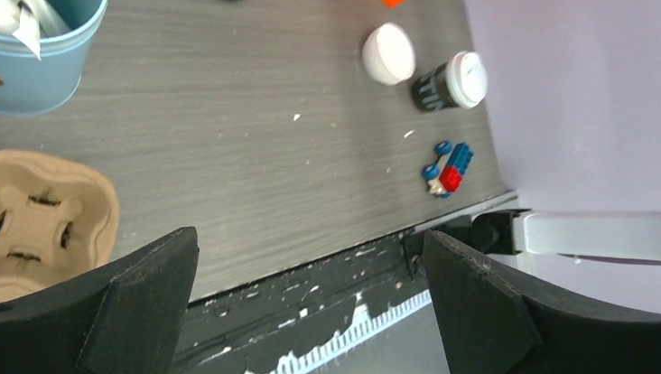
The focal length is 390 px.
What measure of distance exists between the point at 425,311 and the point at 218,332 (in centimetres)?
36.0

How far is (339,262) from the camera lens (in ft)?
1.791

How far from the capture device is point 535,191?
84.9cm

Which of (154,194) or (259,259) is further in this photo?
(259,259)

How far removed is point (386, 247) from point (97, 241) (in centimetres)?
41.8

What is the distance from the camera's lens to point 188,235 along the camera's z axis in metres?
0.137

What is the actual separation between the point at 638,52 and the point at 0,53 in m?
0.870

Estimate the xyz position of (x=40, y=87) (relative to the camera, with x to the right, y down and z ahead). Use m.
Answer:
(-0.221, -0.076, 0.286)

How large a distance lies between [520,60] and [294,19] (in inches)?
20.62

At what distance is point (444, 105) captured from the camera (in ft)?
2.158

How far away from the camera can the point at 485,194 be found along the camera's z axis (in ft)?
2.676

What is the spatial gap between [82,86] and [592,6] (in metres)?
0.829

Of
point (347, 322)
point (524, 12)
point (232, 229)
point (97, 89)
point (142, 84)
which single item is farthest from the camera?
point (524, 12)

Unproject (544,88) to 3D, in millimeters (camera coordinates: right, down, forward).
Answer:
(432, -197, 799)

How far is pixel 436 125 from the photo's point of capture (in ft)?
2.408

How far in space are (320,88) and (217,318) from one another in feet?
1.105

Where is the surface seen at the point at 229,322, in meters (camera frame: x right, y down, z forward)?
(-0.114, 0.152, 0.434)

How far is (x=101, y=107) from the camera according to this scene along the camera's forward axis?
378 millimetres

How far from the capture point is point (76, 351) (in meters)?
0.071

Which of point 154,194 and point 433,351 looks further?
point 433,351

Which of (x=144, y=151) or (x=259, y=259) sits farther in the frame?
(x=259, y=259)

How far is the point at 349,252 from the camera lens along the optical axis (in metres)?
0.561

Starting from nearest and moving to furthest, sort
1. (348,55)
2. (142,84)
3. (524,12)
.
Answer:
(142,84) < (348,55) < (524,12)
